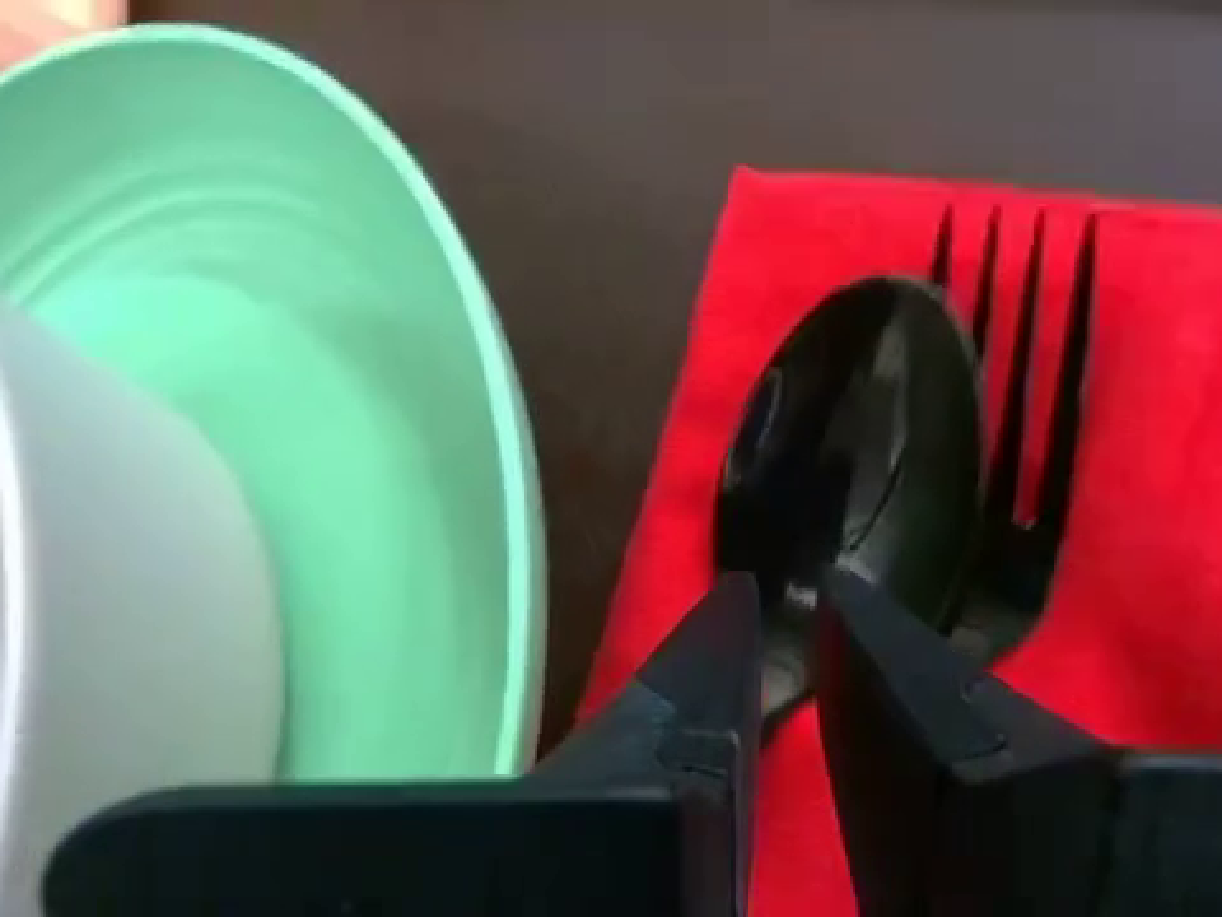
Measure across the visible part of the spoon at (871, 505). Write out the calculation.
True size ≈ 4.0 cm
Opposite edges: (716, 505), (978, 505)
Size in the image = 978 - 716 = 262 px
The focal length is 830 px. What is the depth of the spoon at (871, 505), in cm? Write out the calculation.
Distance from the camera = focal length × true size / size in the image = 830 × 4.0 / 262 = 12.7 cm
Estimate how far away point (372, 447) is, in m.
0.176
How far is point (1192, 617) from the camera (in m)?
0.112
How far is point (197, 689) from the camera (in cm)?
13.2
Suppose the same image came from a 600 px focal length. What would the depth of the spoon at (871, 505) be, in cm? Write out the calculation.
Distance from the camera = focal length × true size / size in the image = 600 × 4.0 / 262 = 9.2 cm
